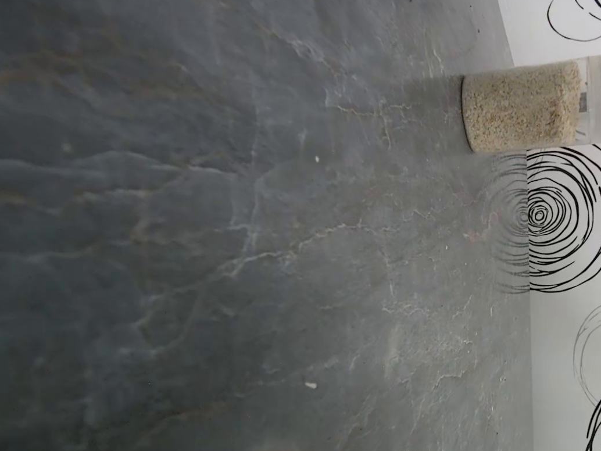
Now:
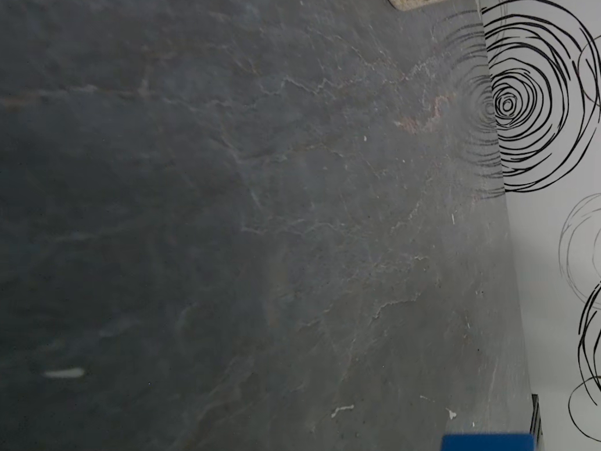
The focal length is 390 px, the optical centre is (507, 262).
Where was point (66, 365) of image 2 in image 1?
[312, 380]
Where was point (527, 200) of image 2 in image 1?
[548, 299]
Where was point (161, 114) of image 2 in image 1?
[363, 237]
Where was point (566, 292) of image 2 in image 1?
[578, 392]
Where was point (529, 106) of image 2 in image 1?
[558, 218]
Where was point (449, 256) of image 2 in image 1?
[485, 343]
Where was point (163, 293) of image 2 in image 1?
[348, 345]
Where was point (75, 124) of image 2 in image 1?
[336, 245]
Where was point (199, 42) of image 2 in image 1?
[382, 193]
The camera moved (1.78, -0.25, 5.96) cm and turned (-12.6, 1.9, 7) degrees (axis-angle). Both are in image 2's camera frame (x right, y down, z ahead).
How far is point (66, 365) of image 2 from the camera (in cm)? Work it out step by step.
Match in image 1: (312, 380)
Lens distortion: small, but non-square pixels can throw off triangulation
Depth ≈ 7.4 cm
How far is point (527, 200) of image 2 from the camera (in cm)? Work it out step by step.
Match in image 1: (548, 299)
Lens distortion: small
Without the rotation = (548, 299) rotated by (12.6, -1.9, -7) degrees = (534, 209)
Shift in y = 209 − 200 = 9 px, too small to triangulate
Depth ≈ 70.7 cm
